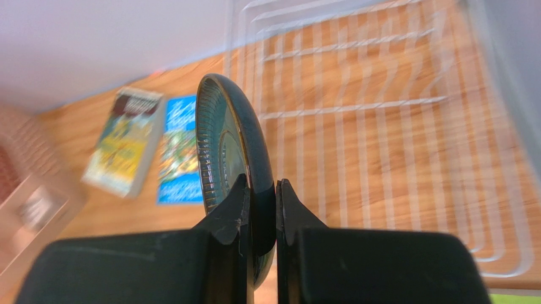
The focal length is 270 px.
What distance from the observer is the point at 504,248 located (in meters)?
0.333

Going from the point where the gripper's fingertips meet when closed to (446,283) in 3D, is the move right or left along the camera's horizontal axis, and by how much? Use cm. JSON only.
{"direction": "right", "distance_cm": 2.1}

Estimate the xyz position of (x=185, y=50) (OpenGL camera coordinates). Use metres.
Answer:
(-0.159, 0.197, -0.532)

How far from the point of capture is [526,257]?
32.5cm

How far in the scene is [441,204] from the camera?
1.194ft

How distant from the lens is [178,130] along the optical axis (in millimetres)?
496

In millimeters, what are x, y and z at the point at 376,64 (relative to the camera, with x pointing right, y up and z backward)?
(177, 139, -437)

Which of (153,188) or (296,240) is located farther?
(153,188)

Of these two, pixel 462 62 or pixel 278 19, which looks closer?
pixel 462 62

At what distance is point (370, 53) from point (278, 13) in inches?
6.68

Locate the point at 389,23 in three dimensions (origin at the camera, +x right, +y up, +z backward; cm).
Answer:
(20.3, 21.0, -44.6)

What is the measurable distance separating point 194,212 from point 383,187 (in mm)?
308

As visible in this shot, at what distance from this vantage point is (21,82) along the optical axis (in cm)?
56.2

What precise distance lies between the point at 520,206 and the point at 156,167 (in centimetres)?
56.1

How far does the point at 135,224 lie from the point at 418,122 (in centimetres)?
51.0

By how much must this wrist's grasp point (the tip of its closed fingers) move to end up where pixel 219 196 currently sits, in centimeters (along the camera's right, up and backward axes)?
(-3.8, -2.0, -7.0)

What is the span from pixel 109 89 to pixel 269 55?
37.4 cm

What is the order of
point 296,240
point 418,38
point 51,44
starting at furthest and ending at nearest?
point 51,44
point 418,38
point 296,240

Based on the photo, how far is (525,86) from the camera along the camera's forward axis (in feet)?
1.201

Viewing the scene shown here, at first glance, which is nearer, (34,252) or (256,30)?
(256,30)

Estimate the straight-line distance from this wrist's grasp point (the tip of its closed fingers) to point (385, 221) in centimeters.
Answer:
29.6

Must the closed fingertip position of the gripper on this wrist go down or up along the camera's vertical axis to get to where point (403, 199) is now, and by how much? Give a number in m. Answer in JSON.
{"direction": "down", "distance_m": 0.051}

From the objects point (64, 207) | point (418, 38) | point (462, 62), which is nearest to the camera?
point (462, 62)

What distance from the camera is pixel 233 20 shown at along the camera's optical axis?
1.558ft

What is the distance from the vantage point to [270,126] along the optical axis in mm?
468

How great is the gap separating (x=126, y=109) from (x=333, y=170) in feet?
1.385

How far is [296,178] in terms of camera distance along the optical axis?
1.419 ft
